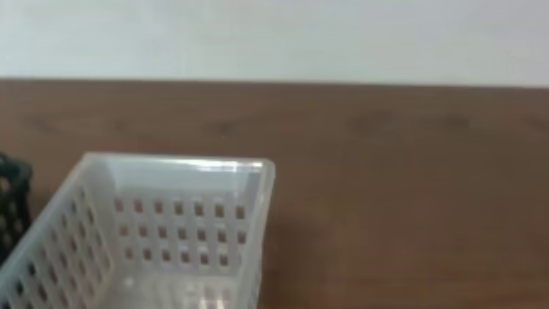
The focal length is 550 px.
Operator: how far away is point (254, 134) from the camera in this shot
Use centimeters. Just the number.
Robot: 52.9
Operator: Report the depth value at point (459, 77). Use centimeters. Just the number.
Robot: 60.4
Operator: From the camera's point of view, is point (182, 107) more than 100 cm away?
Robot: no
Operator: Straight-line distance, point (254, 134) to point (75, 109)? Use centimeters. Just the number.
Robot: 20.7
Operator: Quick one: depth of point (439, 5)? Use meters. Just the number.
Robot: 0.568
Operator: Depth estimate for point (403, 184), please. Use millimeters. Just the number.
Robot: 457
